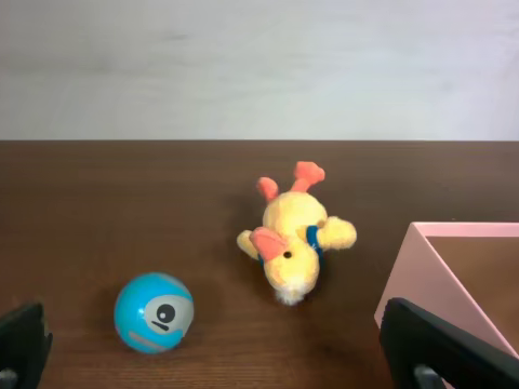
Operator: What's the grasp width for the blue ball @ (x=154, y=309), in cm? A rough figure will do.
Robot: About 5 cm
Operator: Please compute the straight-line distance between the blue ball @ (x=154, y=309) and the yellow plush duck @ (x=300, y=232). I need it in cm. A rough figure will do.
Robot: About 15 cm
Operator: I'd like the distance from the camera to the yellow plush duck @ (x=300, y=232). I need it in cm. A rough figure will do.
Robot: About 33 cm
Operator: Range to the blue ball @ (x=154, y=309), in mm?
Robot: About 240 mm
